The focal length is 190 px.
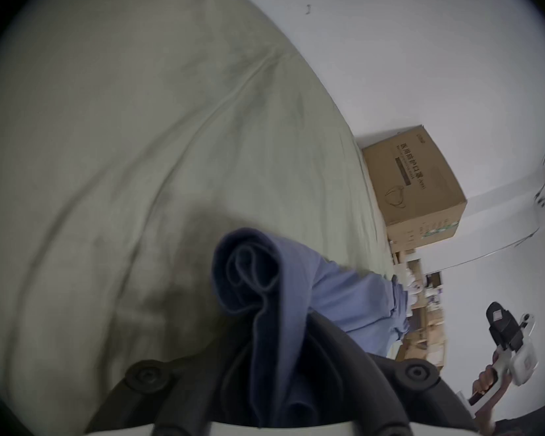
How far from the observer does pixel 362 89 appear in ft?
2.516

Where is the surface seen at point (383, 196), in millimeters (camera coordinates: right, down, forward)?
(614, -120, 919)

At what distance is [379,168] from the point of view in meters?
0.996

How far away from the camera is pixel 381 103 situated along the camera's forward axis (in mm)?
813

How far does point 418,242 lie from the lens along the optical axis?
999 millimetres

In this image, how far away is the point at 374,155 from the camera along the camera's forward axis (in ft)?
3.455

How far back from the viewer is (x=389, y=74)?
0.646 meters

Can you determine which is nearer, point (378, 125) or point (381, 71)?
point (381, 71)

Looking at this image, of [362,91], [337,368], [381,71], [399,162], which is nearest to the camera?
[337,368]

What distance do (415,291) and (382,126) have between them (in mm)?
996

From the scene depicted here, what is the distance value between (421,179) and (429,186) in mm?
63

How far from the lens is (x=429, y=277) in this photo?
1.974 m

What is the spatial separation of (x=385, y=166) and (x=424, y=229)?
0.441 meters

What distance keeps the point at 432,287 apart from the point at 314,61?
2766mm

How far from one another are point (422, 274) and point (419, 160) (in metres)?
1.215

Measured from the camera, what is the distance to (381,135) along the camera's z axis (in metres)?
1.019

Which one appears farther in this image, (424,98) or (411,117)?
(411,117)

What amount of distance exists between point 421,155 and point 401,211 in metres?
0.398

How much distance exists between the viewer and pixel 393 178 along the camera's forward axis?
91.3cm

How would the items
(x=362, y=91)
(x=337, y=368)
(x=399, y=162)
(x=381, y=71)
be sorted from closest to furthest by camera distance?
(x=337, y=368), (x=381, y=71), (x=362, y=91), (x=399, y=162)

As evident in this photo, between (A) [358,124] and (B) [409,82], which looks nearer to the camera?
(B) [409,82]

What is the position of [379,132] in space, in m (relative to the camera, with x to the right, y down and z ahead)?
(0.686, -0.560, 0.996)

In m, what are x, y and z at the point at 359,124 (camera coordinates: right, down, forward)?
(0.526, -0.572, 0.970)
